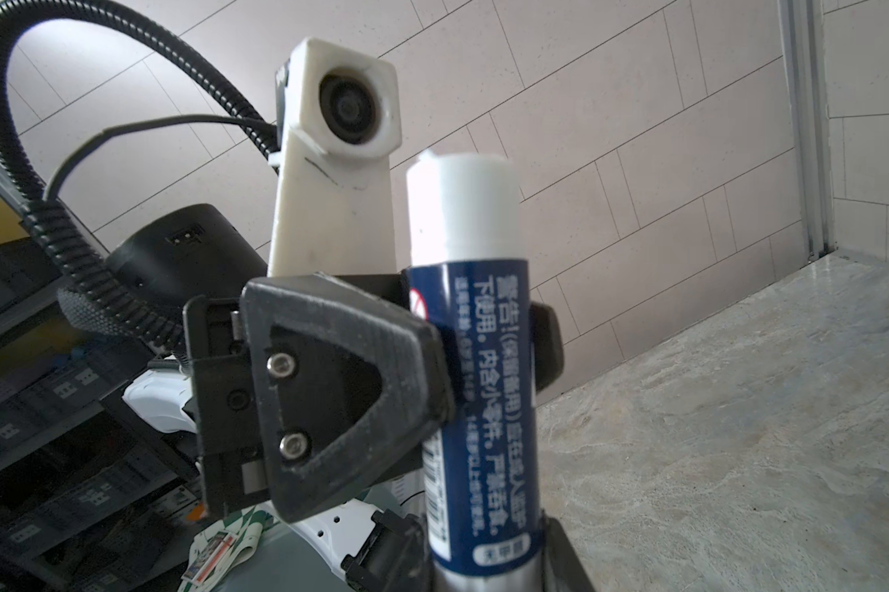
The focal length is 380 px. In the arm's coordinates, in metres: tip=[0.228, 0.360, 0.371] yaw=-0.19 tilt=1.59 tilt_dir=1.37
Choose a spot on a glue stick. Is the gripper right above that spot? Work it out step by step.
Glue stick: pixel (469, 273)
Where the gripper would land: (484, 543)
Offset right in the image ≈ 0.024 m (as if seen from straight overhead; perspective puts the point's pixel left of the landing spot)
Offset up in the image ≈ 0.002 m
Image right, in the arm's axes = (cos(yaw), sin(yaw)) = (cos(-0.19), sin(-0.19)) = (0.982, -0.189)
Image up, in the arm's axes = (-sin(yaw), cos(yaw)) = (0.189, 0.982)
Move = offset right × image right + offset up × image up = 0.024 × (0.982, -0.189) + 0.002 × (0.189, 0.982) = (0.024, -0.003) m
Target = tip + move = (0.228, 0.360) + (0.024, -0.003) = (0.252, 0.357) m
Length of the move = √(0.024² + (-0.003)²) = 0.024 m
Lined up (within 0.02 m)? 0.024 ≥ 0.02, so no
